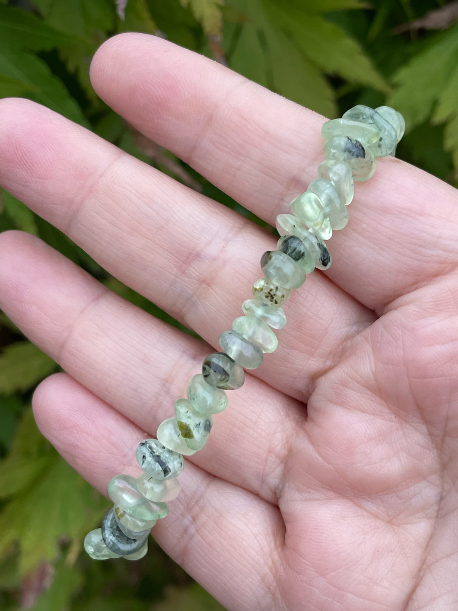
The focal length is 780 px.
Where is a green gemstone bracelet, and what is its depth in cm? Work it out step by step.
Position in the image: (249, 328)
Opposite edges: (106, 557), (383, 108)
Size in pixels = √((383 - 106)² + (557 - 108)²) = 528 px
Physical size ≈ 8.6 cm
Depth = focal length · physical size / size in pixels = 780 · 8.6 / 528 = 12.7 cm
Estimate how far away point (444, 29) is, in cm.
15.9
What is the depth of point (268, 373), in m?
0.139
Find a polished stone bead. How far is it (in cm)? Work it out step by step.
Position in the image: (134, 499)
Opposite edges: (110, 482), (164, 517)
Size in pixels = √((164 - 110)² + (517 - 482)²) = 64 px
Physical size ≈ 1.1 cm
Depth = focal length · physical size / size in pixels = 780 · 1.1 / 64 = 13.4 cm
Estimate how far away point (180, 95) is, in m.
0.133
